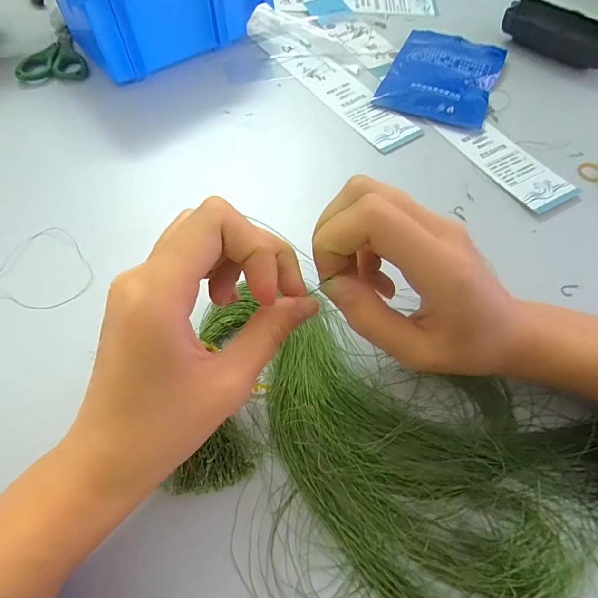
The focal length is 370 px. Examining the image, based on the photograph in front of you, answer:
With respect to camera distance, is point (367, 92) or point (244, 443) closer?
point (244, 443)

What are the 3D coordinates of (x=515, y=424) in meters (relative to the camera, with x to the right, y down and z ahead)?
(0.118, 0.069, 0.205)

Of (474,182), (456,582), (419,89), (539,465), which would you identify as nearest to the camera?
(456,582)

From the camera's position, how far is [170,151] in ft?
1.033

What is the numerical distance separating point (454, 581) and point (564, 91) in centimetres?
43.3

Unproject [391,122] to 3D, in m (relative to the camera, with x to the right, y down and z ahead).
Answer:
(0.081, -0.154, 0.327)

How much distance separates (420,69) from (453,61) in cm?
3.4

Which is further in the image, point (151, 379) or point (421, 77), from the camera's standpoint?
point (421, 77)

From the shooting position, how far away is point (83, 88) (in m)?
0.345

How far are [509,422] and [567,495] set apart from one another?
0.040 metres

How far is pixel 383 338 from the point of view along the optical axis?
16.4 centimetres

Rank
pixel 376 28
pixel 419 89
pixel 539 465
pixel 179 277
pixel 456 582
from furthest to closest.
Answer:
pixel 376 28, pixel 419 89, pixel 539 465, pixel 456 582, pixel 179 277

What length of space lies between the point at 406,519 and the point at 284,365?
9.7cm

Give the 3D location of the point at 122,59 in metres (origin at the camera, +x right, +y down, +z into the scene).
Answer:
(-0.154, -0.210, 0.327)

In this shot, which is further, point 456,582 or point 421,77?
point 421,77

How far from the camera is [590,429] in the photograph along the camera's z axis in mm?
197

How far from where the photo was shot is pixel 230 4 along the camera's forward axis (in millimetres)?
347

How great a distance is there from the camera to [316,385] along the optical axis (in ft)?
0.690

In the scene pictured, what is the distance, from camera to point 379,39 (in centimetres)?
39.3

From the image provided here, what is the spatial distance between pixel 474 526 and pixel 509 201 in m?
0.223

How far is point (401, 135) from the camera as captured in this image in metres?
0.319

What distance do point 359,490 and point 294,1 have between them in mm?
498

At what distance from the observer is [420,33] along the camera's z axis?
1.269 feet
